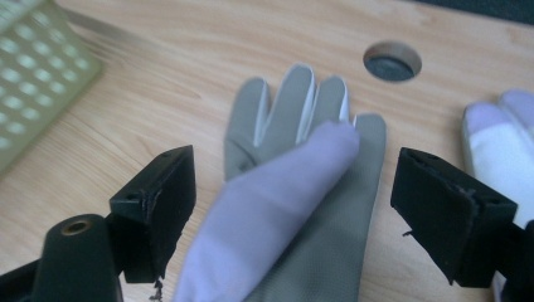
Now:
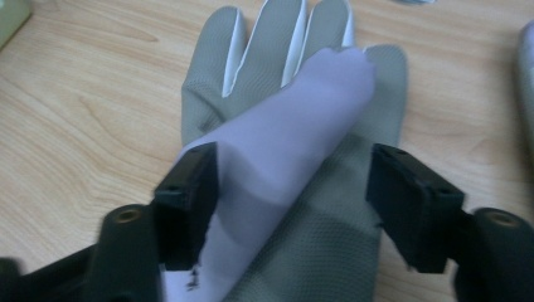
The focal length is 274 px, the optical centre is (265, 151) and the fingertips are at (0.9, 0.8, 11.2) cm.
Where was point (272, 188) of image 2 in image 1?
[291, 212]
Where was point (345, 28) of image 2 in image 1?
[342, 103]
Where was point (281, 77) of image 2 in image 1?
[296, 134]
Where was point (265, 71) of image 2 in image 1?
[284, 129]
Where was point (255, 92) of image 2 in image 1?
[278, 145]
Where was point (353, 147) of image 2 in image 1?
[346, 187]
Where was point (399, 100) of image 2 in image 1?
[379, 154]
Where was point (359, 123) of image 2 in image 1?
[350, 171]
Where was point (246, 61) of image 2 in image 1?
[271, 121]
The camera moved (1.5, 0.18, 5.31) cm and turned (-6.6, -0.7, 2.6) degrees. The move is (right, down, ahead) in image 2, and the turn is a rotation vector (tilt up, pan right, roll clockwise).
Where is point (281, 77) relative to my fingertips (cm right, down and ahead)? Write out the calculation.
Same point in image 1: (296, 134)
Lens distortion: small
Corrected for the turn = (296, 134) rotated by (6.6, 0.7, -2.6) degrees = (298, 100)
Parallax in y = 100 - 77 = 23 px
Pixels from centre = 100 - 151 = -51 px
Depth = (focal length × move down - pixels from centre × move ahead) / parallax = (274 × 0.18 - (-51) × 5.31) / 23 = (49.32 - (-270.81)) / 23 = 320.13 / 23 = 13.9 cm
Right of the camera = (x - centre x) × depth / focal length = (281 - 265) × 13.9 / 274 = 0.8 cm
Down from the camera = (y - centre y) × depth / focal length = (77 - 151) × 13.9 / 274 = -3.8 cm
Offset = (right, down, depth) - fingertips = (0.8, -3.8, 13.9) - (0.9, 0.8, 11.2) = (-0.1, -4.6, 2.7) cm
Between the fingers? no
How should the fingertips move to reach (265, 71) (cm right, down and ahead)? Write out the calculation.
Same point in image 1: (284, 129)
Lens distortion: small
Corrected for the turn = (284, 129) rotated by (6.6, 0.7, -2.6) degrees = (286, 96)
Parallax in y = 96 - 71 = 25 px
Pixels from centre = 96 - 151 = -55 px
Depth = (focal length × move down - pixels from centre × move ahead) / parallax = (274 × 0.18 - (-55) × 5.31) / 25 = (49.32 - (-292.05)) / 25 = 341.37 / 25 = 13.7 cm
Right of the camera = (x - centre x) × depth / focal length = (265 - 265) × 13.7 / 274 = 0.0 cm
Down from the camera = (y - centre y) × depth / focal length = (71 - 151) × 13.7 / 274 = -4.0 cm
Offset = (right, down, depth) - fingertips = (0.0, -4.0, 13.7) - (0.9, 0.8, 11.2) = (-0.9, -4.8, 2.5) cm
Between the fingers? no
